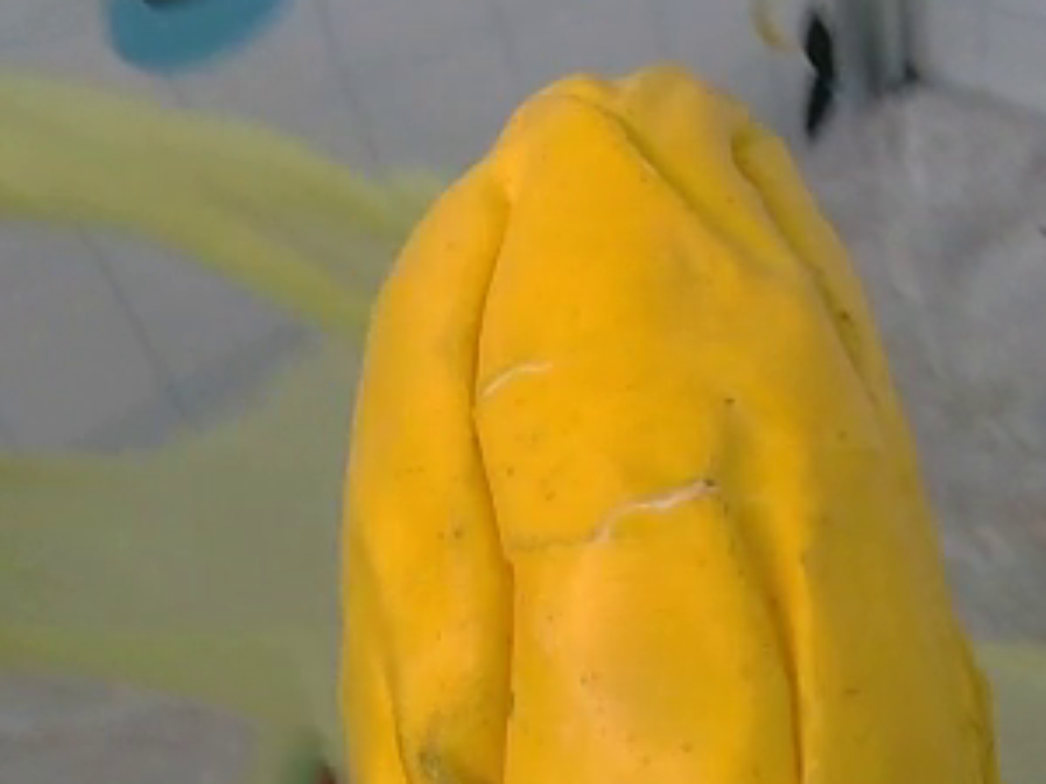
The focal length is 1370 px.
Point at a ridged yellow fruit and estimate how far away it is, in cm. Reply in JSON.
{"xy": [669, 708], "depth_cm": 8.1}
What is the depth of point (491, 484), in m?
0.09
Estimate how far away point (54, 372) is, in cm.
60.1
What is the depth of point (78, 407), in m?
0.62
